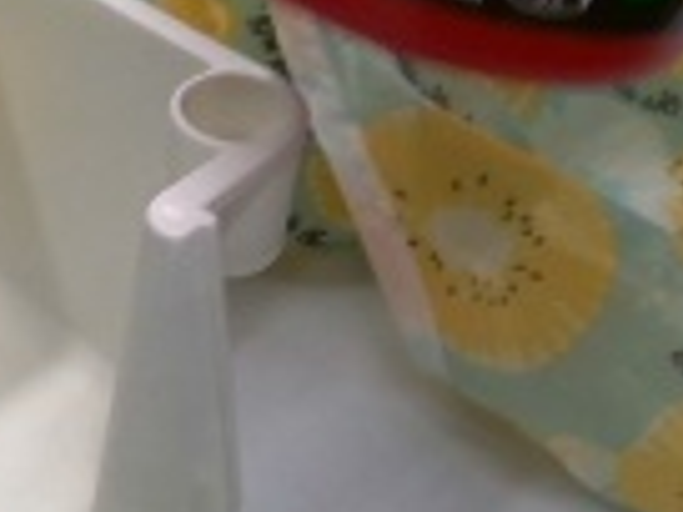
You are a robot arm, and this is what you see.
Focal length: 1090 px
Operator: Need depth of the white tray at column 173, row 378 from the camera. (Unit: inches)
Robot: 5.7 inches
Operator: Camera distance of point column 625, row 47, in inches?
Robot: 4.5 inches
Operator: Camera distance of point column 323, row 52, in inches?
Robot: 7.3 inches
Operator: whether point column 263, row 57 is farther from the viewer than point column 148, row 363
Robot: yes
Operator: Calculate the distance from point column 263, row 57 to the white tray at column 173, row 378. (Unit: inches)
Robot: 3.0 inches
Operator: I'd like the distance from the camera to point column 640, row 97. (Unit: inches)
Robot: 9.3 inches
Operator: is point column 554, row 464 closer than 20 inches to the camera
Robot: yes
